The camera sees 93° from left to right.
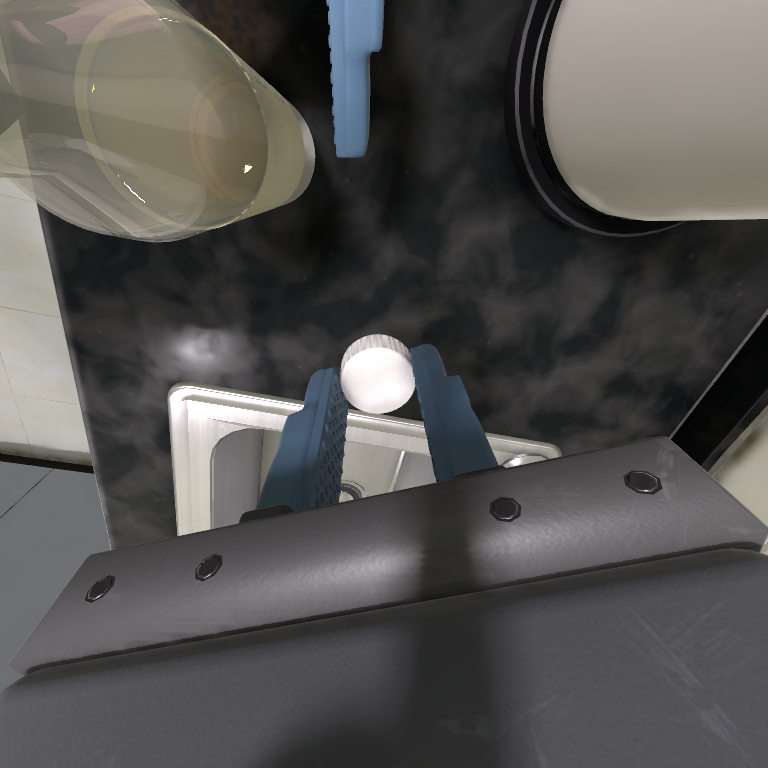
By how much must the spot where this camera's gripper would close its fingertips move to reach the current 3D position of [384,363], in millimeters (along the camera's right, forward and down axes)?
(3, -6, -6)

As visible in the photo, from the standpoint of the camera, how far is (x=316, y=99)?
0.735 ft

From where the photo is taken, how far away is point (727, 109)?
0.384 ft

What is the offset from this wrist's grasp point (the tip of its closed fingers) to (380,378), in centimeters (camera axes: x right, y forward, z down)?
(0.1, -0.3, 0.0)

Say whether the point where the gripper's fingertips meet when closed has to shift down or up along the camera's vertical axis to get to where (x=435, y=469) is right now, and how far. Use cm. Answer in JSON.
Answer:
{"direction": "down", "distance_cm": 2.3}

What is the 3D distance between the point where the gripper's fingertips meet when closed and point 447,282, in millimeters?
159

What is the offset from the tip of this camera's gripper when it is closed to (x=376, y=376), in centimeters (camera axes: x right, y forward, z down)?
(0.0, -0.4, 0.0)

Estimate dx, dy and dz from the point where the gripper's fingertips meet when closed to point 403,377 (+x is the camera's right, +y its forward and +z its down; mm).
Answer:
(11, -3, 0)

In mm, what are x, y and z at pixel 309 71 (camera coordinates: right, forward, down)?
(-45, 217, -187)

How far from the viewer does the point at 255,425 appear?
341 millimetres

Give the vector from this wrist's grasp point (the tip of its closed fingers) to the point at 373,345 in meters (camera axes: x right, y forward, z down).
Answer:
(-0.002, -0.008, -0.013)

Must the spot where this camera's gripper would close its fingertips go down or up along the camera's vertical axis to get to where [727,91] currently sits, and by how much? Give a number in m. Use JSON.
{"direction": "up", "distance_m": 0.089}

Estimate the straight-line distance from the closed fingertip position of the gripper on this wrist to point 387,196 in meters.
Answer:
0.161

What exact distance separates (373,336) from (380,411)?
3.2 centimetres

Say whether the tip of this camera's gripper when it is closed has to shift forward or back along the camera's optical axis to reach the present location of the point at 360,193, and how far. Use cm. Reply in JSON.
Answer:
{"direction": "forward", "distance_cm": 9.8}

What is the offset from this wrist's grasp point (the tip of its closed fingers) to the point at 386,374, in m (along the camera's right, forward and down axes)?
(0.004, -0.004, -0.001)

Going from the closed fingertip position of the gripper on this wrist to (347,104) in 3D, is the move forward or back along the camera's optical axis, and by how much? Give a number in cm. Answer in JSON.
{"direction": "back", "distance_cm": 4.0}

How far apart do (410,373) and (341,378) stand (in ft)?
0.093

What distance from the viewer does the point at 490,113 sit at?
0.756 feet

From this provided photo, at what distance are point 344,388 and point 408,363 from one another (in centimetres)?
2.9
